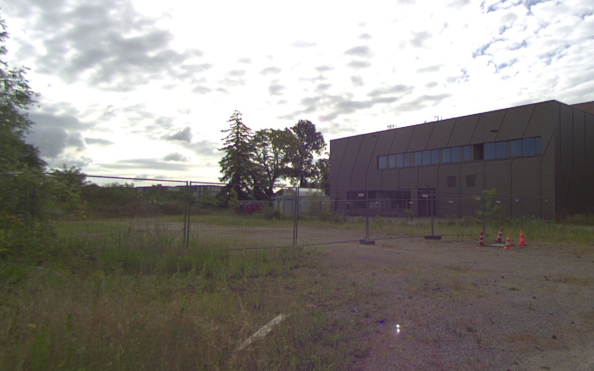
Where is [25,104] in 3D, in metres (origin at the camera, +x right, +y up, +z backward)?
(-7.51, 2.17, -13.24)

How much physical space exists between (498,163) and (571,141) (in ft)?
20.7

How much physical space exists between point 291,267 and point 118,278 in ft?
12.3

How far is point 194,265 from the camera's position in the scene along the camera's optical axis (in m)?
9.71

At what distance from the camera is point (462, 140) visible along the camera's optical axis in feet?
142

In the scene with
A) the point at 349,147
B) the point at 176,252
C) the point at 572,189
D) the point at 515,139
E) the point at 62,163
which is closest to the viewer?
the point at 176,252

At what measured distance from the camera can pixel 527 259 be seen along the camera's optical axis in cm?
1127

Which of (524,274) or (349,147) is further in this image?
(349,147)

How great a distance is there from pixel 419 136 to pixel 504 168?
1066cm

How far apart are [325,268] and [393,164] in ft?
144

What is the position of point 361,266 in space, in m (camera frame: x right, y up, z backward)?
(1.51, -1.82, -10.26)

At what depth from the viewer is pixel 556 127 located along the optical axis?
3598 cm

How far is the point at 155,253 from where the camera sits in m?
10.6

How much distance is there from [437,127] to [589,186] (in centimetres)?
1548

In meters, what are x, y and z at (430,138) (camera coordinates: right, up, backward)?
(14.33, 4.80, -46.67)

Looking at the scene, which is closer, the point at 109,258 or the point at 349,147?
the point at 109,258

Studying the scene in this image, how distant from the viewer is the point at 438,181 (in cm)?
4564

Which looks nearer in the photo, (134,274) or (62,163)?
(134,274)

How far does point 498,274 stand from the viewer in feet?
29.2

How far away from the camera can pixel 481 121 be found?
41719 mm

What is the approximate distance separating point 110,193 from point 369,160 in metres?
36.8

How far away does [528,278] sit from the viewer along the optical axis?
8.41 meters

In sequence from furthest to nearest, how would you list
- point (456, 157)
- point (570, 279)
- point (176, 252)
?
1. point (456, 157)
2. point (176, 252)
3. point (570, 279)
